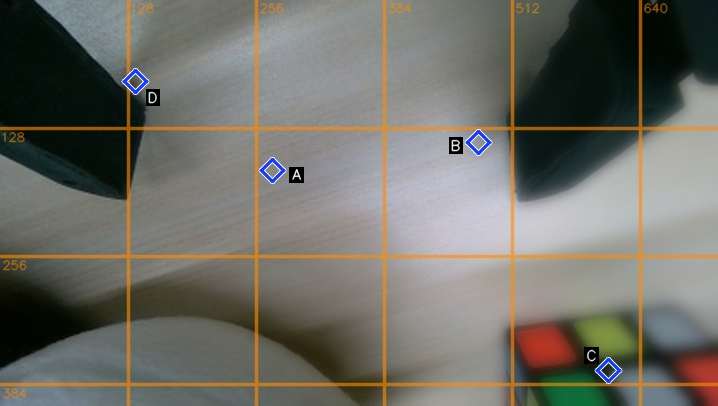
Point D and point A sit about 1.6 inches from each other.
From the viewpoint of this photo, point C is 4.1 inches away.
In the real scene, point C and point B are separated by 2.9 inches, point to point.
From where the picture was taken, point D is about 3.7 inches away.
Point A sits 4.1 inches from the camera.
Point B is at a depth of 3.9 inches.
